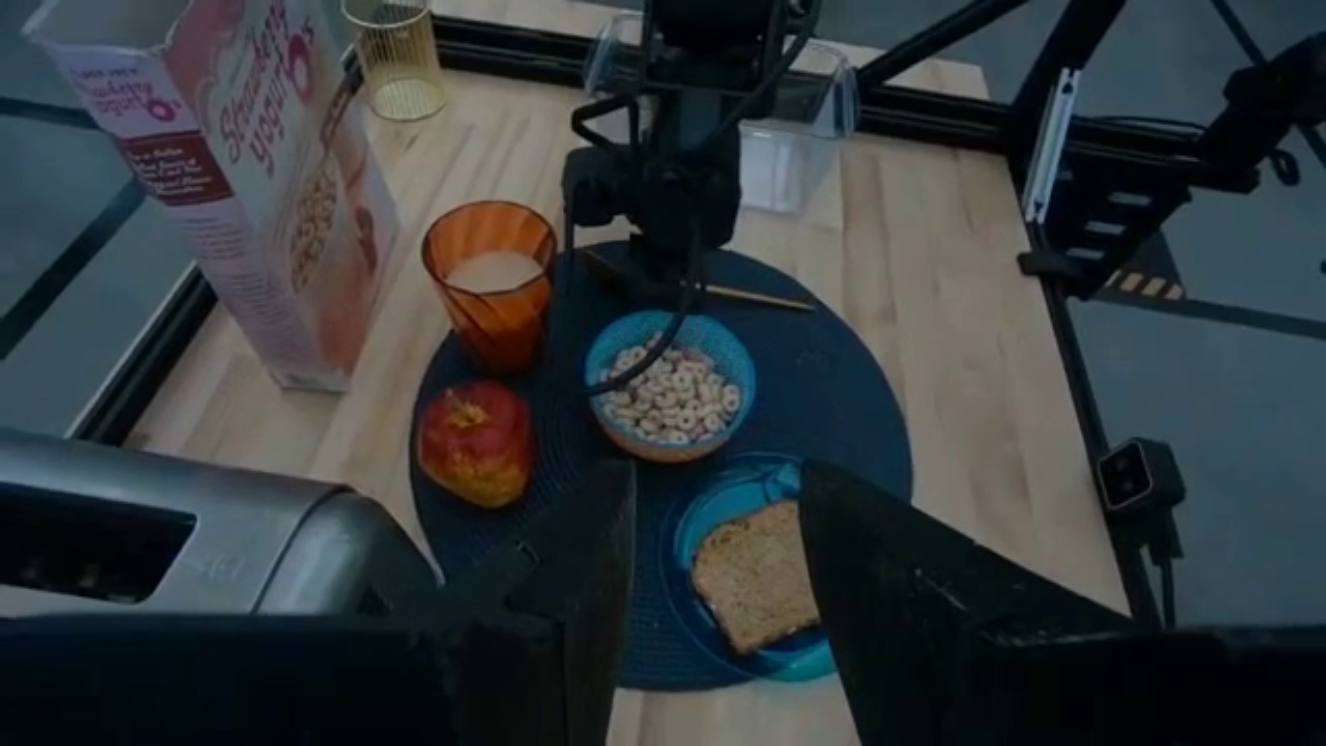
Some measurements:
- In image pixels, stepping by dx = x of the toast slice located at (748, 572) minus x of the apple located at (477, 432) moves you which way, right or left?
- right
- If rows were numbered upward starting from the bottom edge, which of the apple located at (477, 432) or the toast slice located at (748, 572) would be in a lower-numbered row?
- the toast slice
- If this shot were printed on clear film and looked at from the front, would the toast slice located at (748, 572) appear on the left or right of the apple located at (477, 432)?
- right
